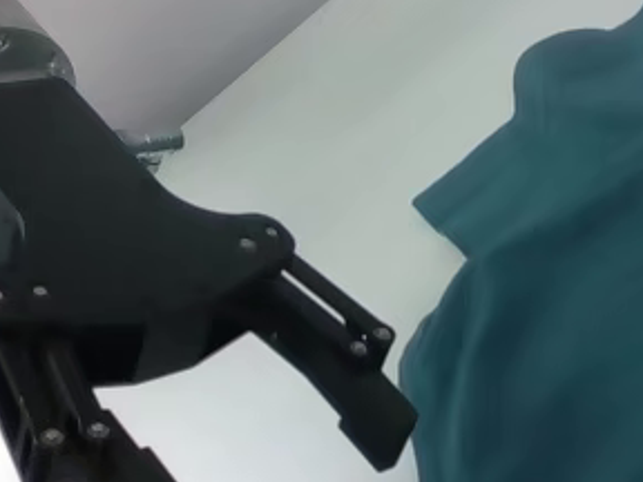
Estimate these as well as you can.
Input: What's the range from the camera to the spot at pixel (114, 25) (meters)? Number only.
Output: 0.829
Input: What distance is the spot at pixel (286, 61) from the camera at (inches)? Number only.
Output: 31.2
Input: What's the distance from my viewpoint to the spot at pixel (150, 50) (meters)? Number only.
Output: 0.842
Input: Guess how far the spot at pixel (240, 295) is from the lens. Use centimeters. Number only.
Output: 32.2
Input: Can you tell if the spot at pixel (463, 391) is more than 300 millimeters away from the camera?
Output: Yes
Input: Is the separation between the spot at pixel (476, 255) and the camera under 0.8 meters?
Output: Yes
